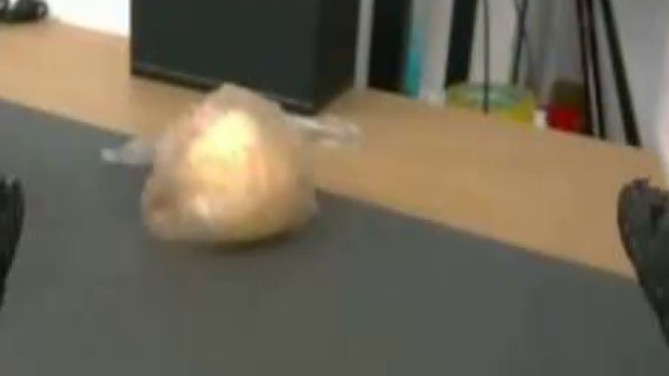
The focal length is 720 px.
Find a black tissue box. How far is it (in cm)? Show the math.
Position in the image: (245, 21)
Opposite edges: (131, 8), (357, 41)
Apparent size = sqrt((357 - 131)^2 + (41 - 8)^2) = 228 px
Physical size ≈ 22.7 cm
Distance from the camera = focal length * physical size / apparent size = 720 * 22.7 / 228 = 71.7 cm
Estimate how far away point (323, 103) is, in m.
0.686
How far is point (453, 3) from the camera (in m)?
1.370
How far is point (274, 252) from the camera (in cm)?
45.2
